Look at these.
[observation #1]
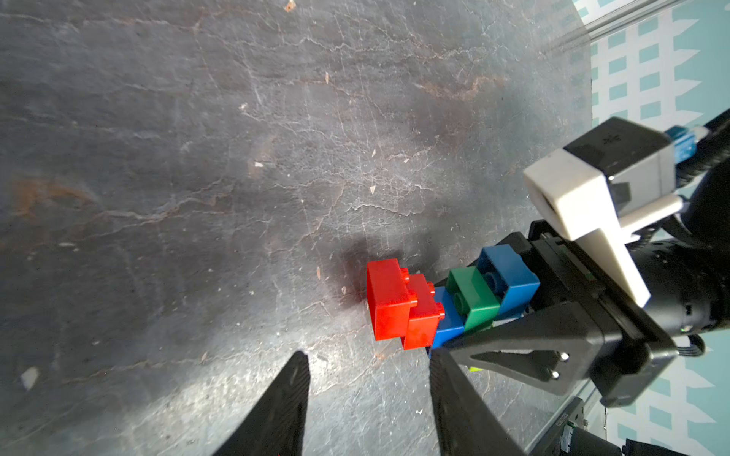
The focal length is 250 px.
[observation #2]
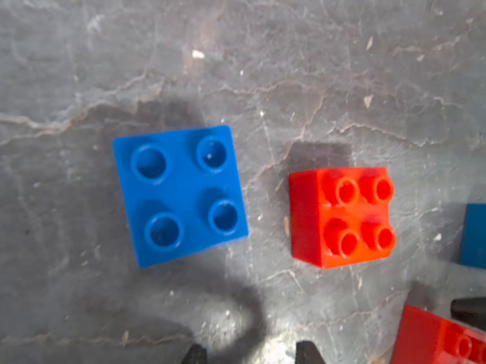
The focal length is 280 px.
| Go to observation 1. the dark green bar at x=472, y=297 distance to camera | 16 cm. |
